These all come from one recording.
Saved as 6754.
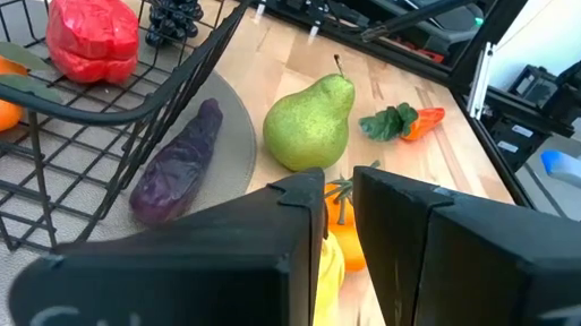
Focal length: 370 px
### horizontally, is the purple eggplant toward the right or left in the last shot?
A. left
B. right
A. left

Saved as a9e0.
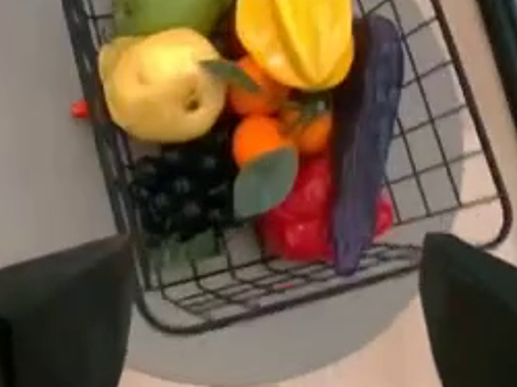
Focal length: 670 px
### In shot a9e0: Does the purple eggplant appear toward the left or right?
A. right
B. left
A. right

